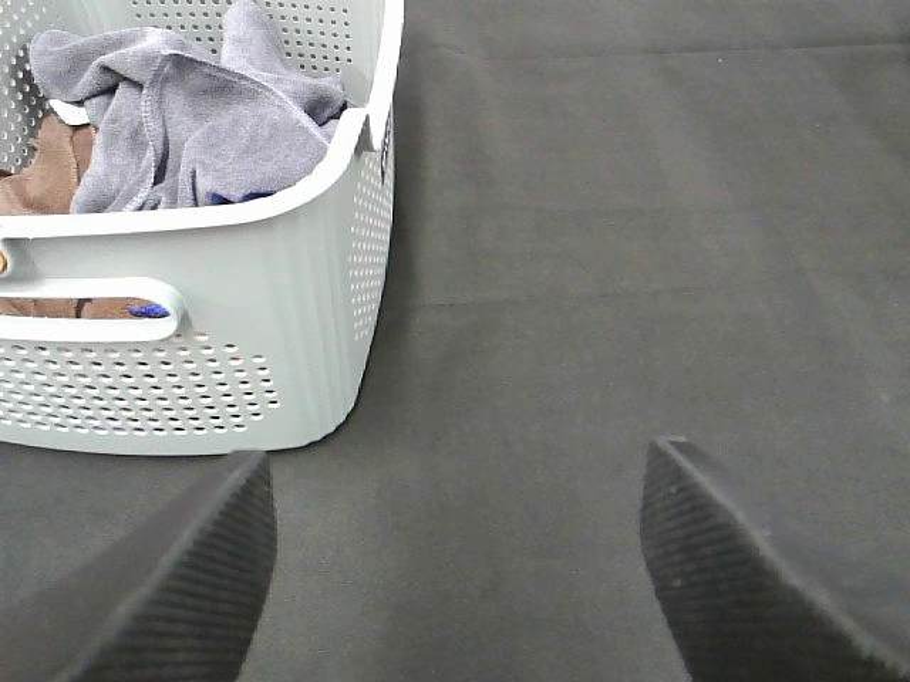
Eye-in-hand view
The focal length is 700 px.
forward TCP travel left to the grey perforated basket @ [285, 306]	18.0 centimetres
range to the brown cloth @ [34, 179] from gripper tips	43.6 centimetres
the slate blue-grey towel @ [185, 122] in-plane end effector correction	Left 16.2 centimetres, up 2.5 centimetres
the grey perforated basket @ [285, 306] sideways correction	Left 6.9 centimetres
